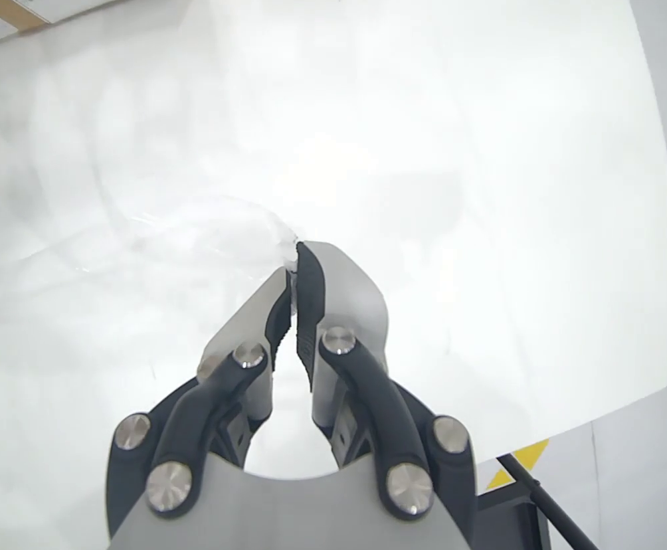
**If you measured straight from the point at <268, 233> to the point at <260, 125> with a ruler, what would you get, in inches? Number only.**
2.4

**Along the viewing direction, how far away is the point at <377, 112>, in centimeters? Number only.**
17.8

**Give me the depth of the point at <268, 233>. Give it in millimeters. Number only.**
187

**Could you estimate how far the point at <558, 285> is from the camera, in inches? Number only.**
8.2

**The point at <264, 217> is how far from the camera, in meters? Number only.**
0.185

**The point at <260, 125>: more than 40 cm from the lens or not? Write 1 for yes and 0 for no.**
0

